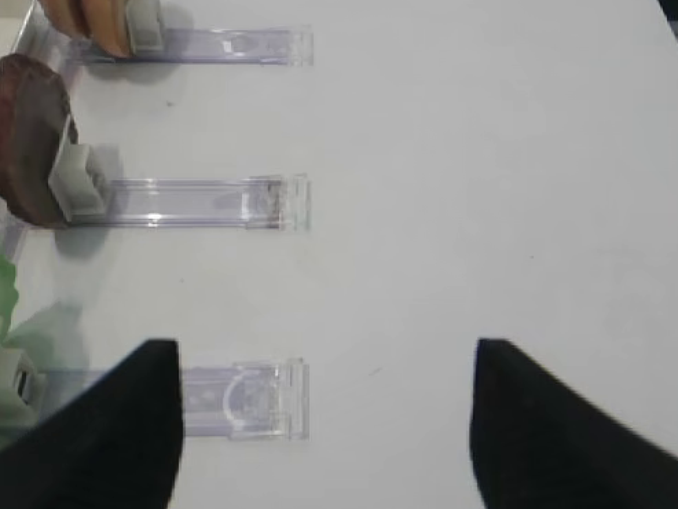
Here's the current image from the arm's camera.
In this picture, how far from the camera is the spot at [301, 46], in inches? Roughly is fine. Close to 19in.
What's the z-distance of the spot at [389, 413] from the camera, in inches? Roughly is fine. Somewhere near 13in.
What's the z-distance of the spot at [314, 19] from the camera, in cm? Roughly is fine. Looks like 51cm.
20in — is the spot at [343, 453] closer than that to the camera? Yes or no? yes
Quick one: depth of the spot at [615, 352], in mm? I'd estimate 355mm.
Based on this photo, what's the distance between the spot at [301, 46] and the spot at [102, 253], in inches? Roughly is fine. Looks like 9in.
